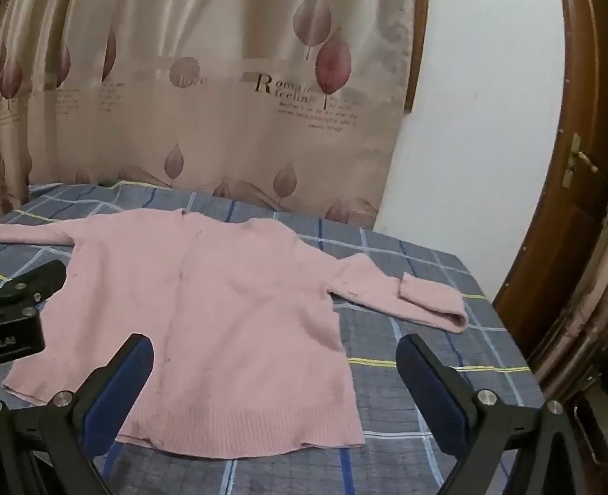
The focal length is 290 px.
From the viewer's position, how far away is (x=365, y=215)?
27.70 inches

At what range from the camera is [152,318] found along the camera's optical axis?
322 millimetres

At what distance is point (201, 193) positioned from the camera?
68.4cm

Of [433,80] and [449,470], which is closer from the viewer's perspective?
[449,470]

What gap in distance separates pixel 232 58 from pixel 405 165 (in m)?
0.46

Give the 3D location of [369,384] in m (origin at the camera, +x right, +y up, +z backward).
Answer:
(0.082, -0.164, -0.316)

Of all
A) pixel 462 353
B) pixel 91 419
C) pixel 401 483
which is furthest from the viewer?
pixel 462 353

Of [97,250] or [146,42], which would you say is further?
[146,42]

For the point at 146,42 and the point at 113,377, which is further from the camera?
the point at 146,42

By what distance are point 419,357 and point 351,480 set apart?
204mm

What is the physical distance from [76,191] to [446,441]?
884mm

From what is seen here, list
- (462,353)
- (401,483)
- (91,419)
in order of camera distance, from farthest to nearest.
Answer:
1. (462,353)
2. (401,483)
3. (91,419)

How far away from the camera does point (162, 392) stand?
23.4 centimetres

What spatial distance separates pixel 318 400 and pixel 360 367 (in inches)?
3.36

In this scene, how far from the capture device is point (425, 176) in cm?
65.5

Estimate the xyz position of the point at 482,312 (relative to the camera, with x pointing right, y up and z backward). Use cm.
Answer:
(38.6, -13.6, -52.3)

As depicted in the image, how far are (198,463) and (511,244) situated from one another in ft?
3.04

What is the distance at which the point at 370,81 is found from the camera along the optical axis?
547 mm

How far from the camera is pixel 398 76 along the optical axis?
1.763 ft

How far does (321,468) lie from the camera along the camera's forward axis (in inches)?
8.18

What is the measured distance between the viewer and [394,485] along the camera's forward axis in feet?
0.64

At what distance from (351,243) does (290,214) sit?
0.16m

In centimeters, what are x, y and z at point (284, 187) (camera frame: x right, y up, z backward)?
(-4.4, 13.9, -66.4)
